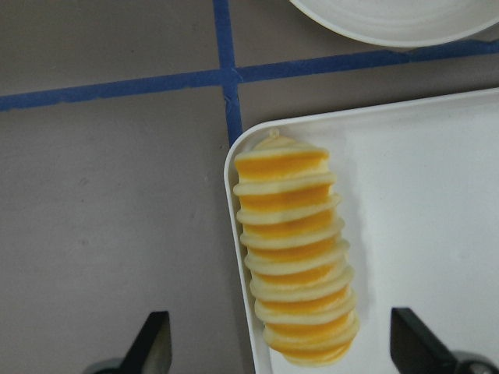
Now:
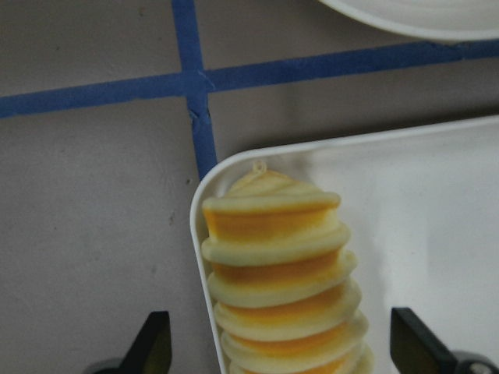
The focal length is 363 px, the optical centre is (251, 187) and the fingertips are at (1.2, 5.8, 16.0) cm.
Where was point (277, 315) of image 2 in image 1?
[288, 230]
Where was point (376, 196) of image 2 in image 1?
[354, 156]
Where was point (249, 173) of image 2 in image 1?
[267, 138]
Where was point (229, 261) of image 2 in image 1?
[256, 194]
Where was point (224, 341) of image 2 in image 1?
[248, 260]
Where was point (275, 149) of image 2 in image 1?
[285, 120]
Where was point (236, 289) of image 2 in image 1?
[259, 212]
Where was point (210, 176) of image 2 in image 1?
[238, 141]
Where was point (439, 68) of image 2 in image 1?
[394, 68]
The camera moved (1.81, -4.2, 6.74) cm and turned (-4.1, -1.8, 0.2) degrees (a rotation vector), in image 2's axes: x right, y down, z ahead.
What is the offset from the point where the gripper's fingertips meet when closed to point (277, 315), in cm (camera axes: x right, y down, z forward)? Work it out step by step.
Match in image 1: (288, 230)
Lens distortion: small
Without the rotation = (288, 230) rotated by (4.1, 1.8, -0.2) degrees = (299, 204)
Parallax in y = 204 - 315 = -111 px
Pixels from centre = 204 - 187 = 17 px
Depth = (focal length · move down - pixels from centre · move ahead) / parallax = (363 · (-4.2) - 17 · 6.74) / (-111) = (-1524.6 - 114.58) / (-111) = -1639.18 / (-111) = 14.8 cm
Right of the camera = (x - centre x) · depth / focal length = (277 - 251) · 14.8 / 363 = 1.1 cm
Down from the camera = (y - centre y) · depth / focal length = (315 - 187) · 14.8 / 363 = 5.2 cm
Offset = (right, down, depth) - fingertips = (1.1, 5.2, 14.8) - (1.2, 5.8, 16.0) = (-0.1, -0.6, -1.2) cm
Between the fingers? yes
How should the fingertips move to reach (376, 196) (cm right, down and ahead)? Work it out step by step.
Match in image 1: (354, 156)
Lens distortion: small
Without the rotation = (354, 156) rotated by (4.1, 1.8, -0.2) degrees = (367, 129)
Parallax in y = 129 - 196 = -67 px
Pixels from centre = 129 - 187 = -58 px
Depth = (focal length · move down - pixels from centre · move ahead) / parallax = (363 · (-4.2) - (-58) · 6.74) / (-67) = (-1524.6 - (-390.92)) / (-67) = -1133.68 / (-67) = 16.9 cm
Right of the camera = (x - centre x) · depth / focal length = (376 - 251) · 16.9 / 363 = 5.8 cm
Down from the camera = (y - centre y) · depth / focal length = (196 - 187) · 16.9 / 363 = 0.4 cm
Offset = (right, down, depth) - fingertips = (5.8, 0.4, 16.9) - (1.2, 5.8, 16.0) = (4.6, -5.4, 0.9) cm
Between the fingers? no
